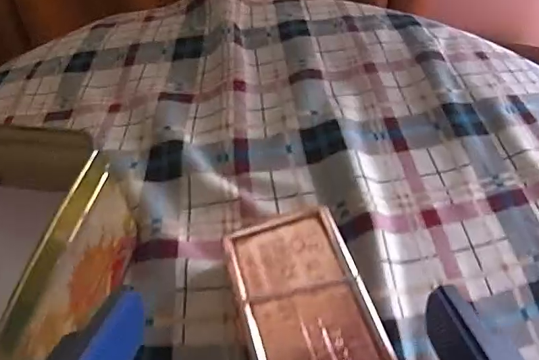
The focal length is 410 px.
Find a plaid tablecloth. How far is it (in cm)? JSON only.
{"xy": [296, 95], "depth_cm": 22.5}
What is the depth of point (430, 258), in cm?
15.8
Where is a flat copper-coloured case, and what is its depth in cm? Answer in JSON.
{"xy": [310, 313], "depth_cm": 12.8}
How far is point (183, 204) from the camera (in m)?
0.181
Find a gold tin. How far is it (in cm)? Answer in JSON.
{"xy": [52, 231], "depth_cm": 11.0}
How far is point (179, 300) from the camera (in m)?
0.151
